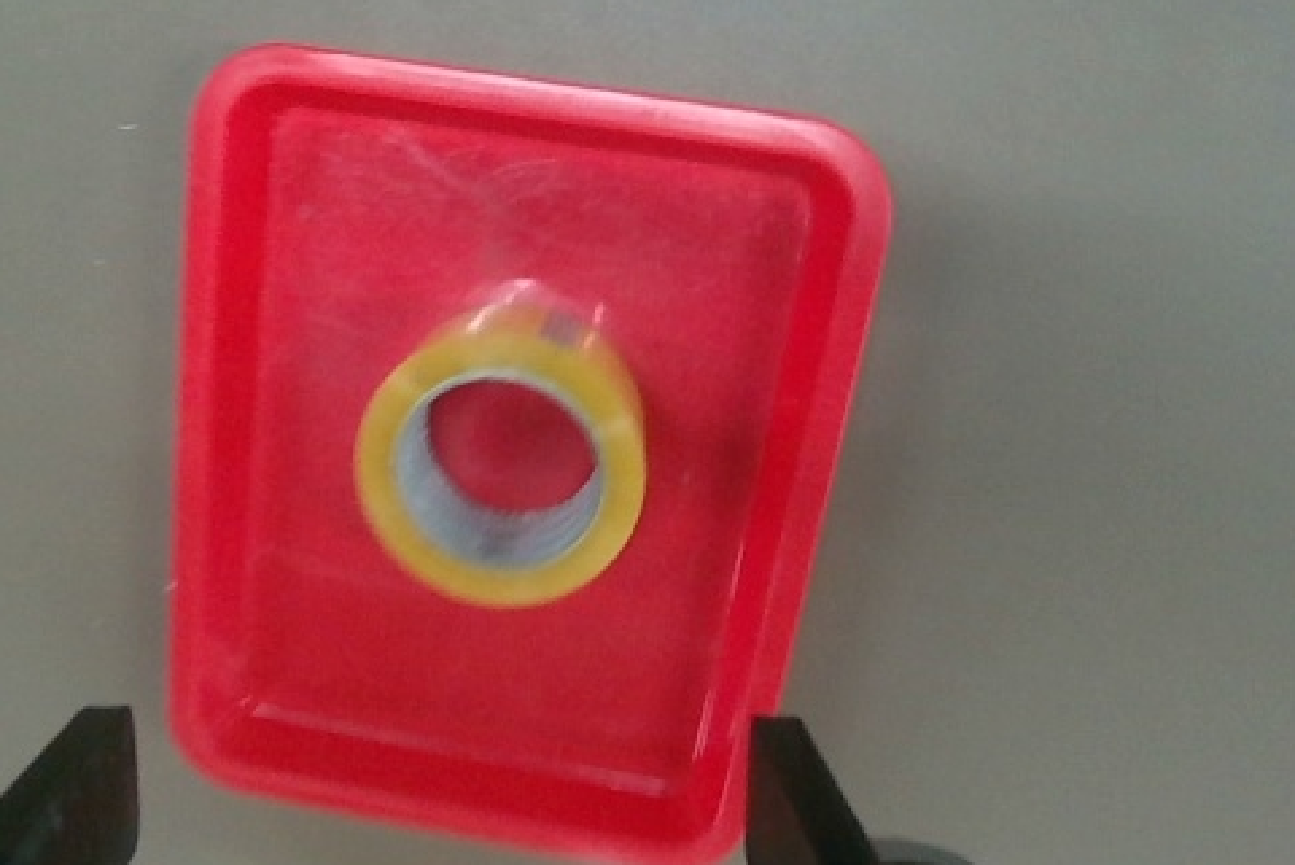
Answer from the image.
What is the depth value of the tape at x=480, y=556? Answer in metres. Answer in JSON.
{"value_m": 0.418}

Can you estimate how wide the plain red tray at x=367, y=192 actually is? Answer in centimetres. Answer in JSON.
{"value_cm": 26.5}

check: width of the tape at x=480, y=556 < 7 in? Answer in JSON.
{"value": true}

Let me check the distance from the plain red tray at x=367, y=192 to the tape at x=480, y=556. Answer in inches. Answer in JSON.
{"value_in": 6.1}

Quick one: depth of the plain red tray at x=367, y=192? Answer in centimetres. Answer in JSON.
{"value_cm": 42.4}

